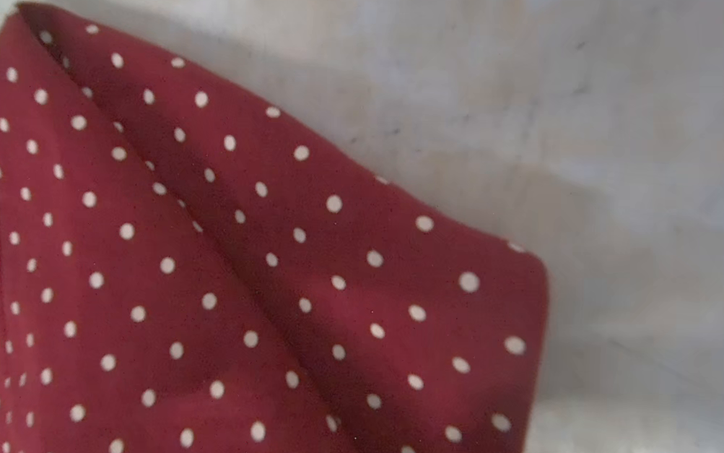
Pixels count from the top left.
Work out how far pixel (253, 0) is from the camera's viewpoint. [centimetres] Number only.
10.8
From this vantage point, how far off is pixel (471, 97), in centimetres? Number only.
10.2
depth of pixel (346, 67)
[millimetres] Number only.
107
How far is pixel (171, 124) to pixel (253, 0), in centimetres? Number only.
3.7
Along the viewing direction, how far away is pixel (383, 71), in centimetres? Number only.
10.5
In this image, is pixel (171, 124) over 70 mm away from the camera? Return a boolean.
True
